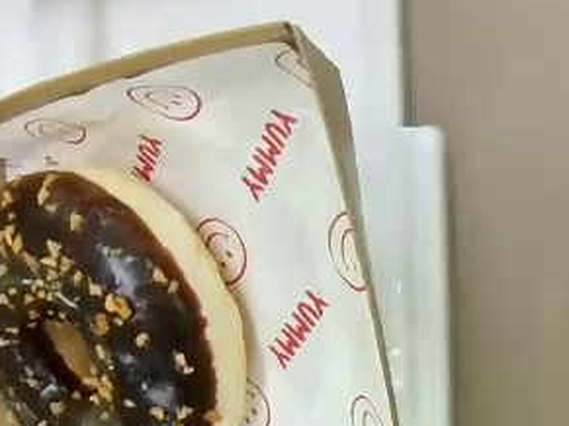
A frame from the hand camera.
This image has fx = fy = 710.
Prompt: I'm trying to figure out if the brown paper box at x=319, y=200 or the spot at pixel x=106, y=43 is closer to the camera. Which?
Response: brown paper box at x=319, y=200

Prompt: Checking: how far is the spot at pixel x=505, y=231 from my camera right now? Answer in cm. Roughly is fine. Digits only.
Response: 27

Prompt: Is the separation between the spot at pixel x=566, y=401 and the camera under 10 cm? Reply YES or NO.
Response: NO.

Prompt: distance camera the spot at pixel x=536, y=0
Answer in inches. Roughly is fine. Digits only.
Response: 10

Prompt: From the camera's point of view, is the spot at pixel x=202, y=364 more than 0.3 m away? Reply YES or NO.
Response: NO.

